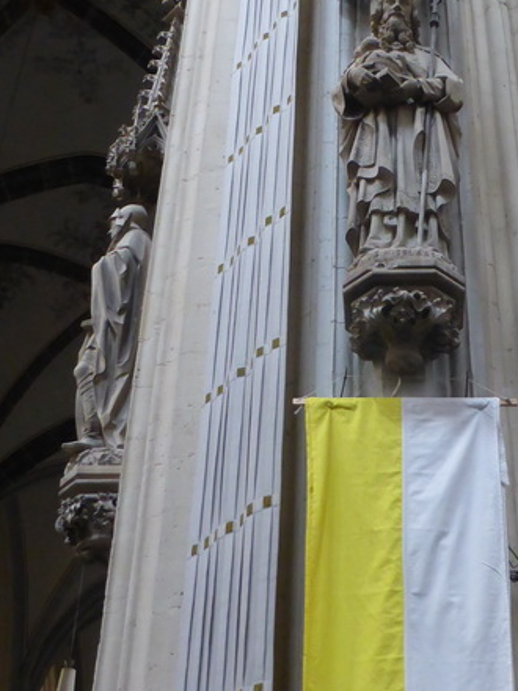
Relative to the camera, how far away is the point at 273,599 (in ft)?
12.2

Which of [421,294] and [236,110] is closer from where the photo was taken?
[421,294]

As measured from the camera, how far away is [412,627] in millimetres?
3501

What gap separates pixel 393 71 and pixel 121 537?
1897 mm

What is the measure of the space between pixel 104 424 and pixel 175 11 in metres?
2.42

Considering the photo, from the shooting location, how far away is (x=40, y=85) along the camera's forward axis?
12571 millimetres

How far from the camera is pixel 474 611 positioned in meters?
3.50

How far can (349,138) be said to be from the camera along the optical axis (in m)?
4.44

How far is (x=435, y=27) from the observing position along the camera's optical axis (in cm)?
494

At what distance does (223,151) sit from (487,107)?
3.94 feet

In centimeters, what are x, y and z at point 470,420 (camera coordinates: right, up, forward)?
(64, -23, 380)

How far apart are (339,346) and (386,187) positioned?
55 centimetres

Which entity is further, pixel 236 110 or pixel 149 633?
pixel 236 110

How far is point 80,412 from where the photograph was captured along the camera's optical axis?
5.42 metres

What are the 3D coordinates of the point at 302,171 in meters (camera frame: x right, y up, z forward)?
(0.17, 0.67, 4.87)

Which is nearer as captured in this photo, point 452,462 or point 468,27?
point 452,462

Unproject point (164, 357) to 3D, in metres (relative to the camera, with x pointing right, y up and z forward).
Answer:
(-0.37, -0.05, 4.97)

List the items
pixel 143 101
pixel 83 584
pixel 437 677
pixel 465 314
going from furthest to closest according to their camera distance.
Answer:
pixel 83 584 → pixel 143 101 → pixel 465 314 → pixel 437 677

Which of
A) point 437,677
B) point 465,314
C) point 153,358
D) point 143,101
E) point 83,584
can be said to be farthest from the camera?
point 83,584

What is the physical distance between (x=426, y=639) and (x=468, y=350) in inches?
40.3

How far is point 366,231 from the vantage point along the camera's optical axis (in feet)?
13.7

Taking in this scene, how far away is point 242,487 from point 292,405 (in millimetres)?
325

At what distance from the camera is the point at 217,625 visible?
387 cm
